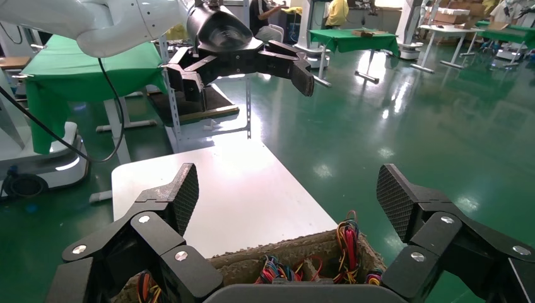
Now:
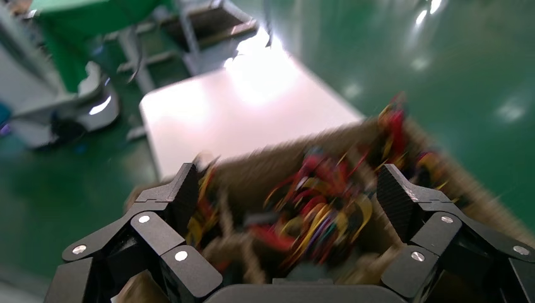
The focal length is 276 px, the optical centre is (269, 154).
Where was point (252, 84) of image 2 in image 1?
[224, 167]
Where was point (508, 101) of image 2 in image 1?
[460, 199]
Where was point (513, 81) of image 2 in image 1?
[462, 182]
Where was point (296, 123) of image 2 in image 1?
[263, 211]
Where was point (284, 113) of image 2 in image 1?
[252, 199]
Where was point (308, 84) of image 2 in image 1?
[277, 173]
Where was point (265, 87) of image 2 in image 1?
[237, 171]
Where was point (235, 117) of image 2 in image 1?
[204, 199]
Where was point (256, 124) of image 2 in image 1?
[223, 208]
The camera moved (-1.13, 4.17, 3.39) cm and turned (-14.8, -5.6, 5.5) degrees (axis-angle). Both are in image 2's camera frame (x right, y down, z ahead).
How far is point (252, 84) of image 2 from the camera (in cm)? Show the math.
Same point in image 1: (224, 167)
Lens distortion: small
Corrected for the turn = (224, 167) rotated by (14.8, 5.6, -5.5) degrees = (249, 98)
Parallax in y = 98 - 84 = 14 px
Pixels from centre = 98 - 154 = -56 px
Depth = (focal length * move down - pixels from centre * move ahead) / parallax = (276 * 4.17 - (-56) * 3.39) / 14 = (1150.92 - (-189.84)) / 14 = 1340.76 / 14 = 95.8 cm
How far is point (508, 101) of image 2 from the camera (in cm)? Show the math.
Same point in image 1: (460, 199)
Lens distortion: small
Corrected for the turn = (460, 199) rotated by (14.8, 5.6, -5.5) degrees = (503, 107)
Parallax in y = 107 - 101 = 6 px, too small to triangulate
Depth: about 188.3 cm
